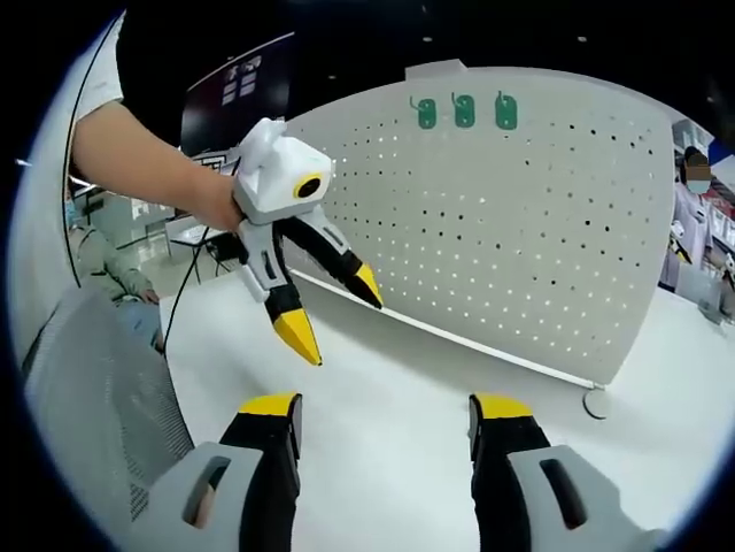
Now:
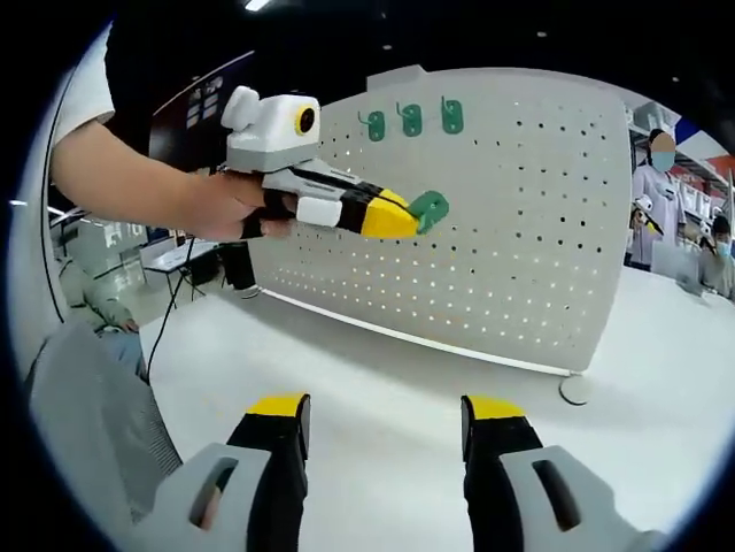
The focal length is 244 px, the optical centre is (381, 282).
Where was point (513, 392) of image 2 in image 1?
[539, 399]
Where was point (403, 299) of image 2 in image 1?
[440, 293]
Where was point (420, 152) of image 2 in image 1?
[471, 145]
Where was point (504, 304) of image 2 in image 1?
[540, 308]
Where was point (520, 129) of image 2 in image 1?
[573, 133]
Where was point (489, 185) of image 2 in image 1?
[539, 186]
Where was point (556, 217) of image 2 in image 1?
[601, 227]
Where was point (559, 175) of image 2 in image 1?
[608, 184]
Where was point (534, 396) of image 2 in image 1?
[558, 405]
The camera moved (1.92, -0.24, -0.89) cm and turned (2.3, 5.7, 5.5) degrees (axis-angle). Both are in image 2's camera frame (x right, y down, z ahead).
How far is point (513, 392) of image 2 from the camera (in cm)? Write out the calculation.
Match in image 1: (539, 399)
Lens distortion: too large to triangulate
Depth by eye ≈ 24.8 cm
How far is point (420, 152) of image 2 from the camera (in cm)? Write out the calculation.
Match in image 1: (471, 145)
Lens distortion: too large to triangulate
Depth by eye ≈ 26.5 cm
